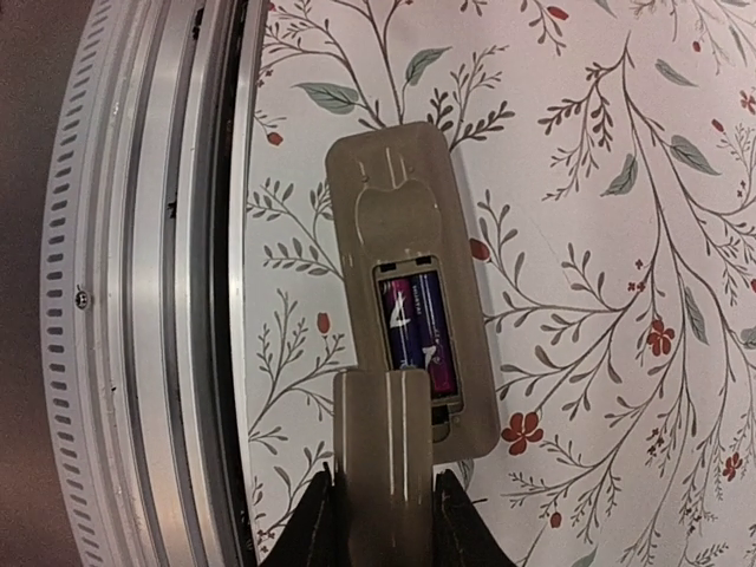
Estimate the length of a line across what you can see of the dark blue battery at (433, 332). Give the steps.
Real size: about 4.4 cm
Opposite edges: (423, 273), (444, 396)
Apparent size = sqrt((444 - 423)^2 + (396 - 273)^2) = 125 px
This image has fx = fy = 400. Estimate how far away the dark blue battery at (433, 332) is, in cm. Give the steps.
Depth = focal length * real size / apparent size = 400 * 4.4 / 125 = 14.1 cm
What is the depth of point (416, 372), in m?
0.093
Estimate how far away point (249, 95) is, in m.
0.180
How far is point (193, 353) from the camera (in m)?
0.175
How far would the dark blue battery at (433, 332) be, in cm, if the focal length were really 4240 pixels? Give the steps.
Depth = focal length * real size / apparent size = 4240 * 4.4 / 125 = 149.2 cm
